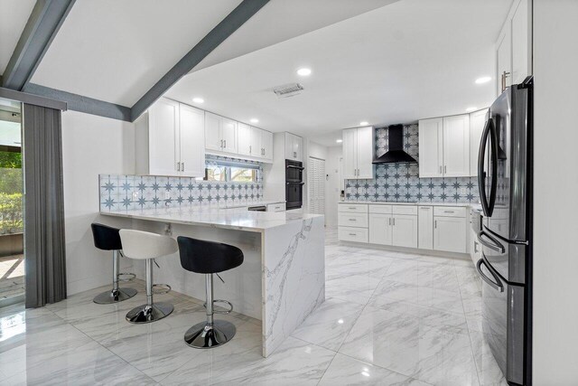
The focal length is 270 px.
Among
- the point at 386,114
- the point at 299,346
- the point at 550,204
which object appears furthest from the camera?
the point at 386,114

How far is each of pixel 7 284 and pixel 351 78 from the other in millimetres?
4210

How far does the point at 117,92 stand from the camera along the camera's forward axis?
119 inches

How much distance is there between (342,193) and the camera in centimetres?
705

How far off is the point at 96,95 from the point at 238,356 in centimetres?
305

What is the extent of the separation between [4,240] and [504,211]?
426 cm

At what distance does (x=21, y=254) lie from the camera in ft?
9.07

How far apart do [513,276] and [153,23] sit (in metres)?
2.98

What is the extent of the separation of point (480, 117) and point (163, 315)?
507cm

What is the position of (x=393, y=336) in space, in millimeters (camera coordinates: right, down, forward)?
(790, 1088, 2023)

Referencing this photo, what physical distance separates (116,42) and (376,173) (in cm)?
456

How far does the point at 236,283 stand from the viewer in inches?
95.8

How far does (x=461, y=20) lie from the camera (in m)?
1.90

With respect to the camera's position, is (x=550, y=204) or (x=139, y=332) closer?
(x=550, y=204)

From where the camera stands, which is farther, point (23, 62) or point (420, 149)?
point (420, 149)

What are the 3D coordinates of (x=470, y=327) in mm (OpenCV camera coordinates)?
(1452, 1074, 2131)

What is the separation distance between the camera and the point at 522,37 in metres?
1.54

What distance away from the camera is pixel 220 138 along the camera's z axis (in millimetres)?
4348

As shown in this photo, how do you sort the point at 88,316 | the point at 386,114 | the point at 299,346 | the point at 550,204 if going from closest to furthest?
1. the point at 550,204
2. the point at 299,346
3. the point at 88,316
4. the point at 386,114

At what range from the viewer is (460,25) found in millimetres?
1964

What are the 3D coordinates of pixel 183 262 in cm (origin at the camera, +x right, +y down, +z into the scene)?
(-76, 50, 193)

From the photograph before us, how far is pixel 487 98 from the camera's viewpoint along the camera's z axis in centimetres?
360
